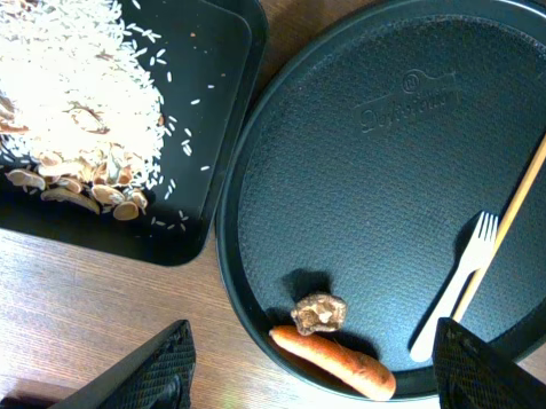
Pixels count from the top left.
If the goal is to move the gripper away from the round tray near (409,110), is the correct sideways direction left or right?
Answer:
left
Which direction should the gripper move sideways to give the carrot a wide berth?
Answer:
left
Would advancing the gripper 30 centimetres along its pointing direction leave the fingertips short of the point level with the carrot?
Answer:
no
